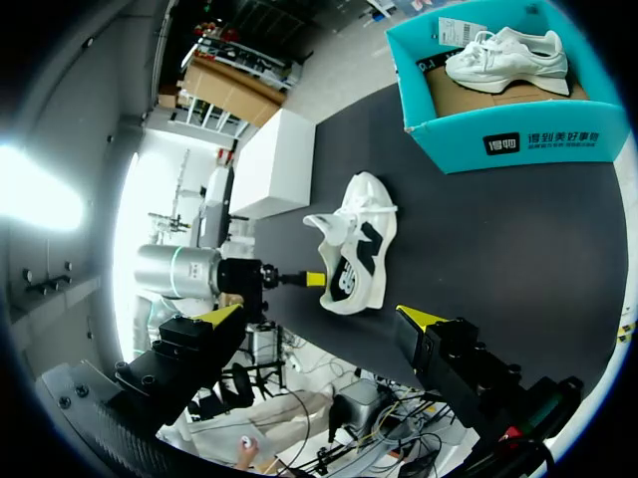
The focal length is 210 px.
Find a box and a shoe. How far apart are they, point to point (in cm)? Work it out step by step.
Box: at (204, 82), depth ~ 226.7 cm
Shoe: at (360, 231), depth ~ 37.5 cm
Difference in the image plane ~ 298.6 cm
Depth difference = 226.7 - 37.5 = 189.2 cm
Total distance = sqrt(difference in the image plane**2 + depth difference**2) = sqrt(298.6**2 + 189.2**2) = 353.5 cm
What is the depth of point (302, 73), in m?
2.627
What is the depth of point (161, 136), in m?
3.395
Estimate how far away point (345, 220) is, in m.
0.375
